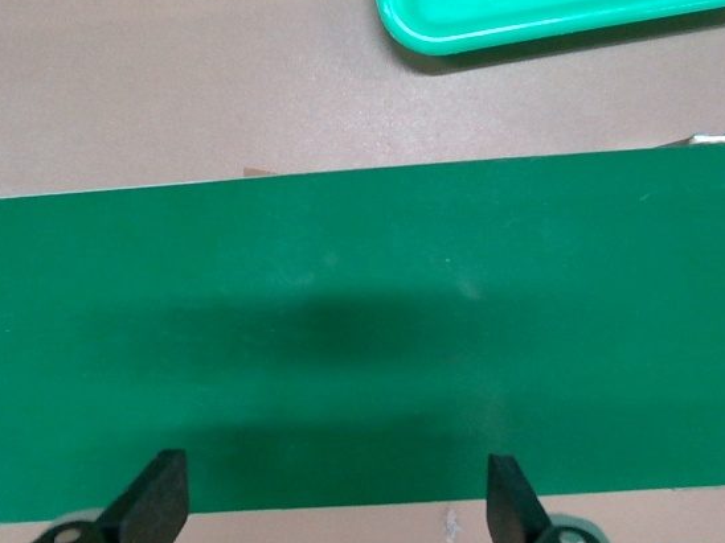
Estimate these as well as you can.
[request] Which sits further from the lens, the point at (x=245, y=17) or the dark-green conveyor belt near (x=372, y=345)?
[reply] The more distant is the point at (x=245, y=17).
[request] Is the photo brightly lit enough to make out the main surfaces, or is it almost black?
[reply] Bright enough
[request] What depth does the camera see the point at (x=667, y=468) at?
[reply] Depth: 21.7 cm.
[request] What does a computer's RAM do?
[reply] It temporarily holds the data and programs the computer is currently using.
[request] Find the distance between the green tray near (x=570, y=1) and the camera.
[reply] About 26.4 cm.
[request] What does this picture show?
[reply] A wide dark-green strip lies across a pinkish-brown surface, with part of a bright green tray at the top and two dark gripper fingers at the bottom.
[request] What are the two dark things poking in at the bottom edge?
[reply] Gripper fingers
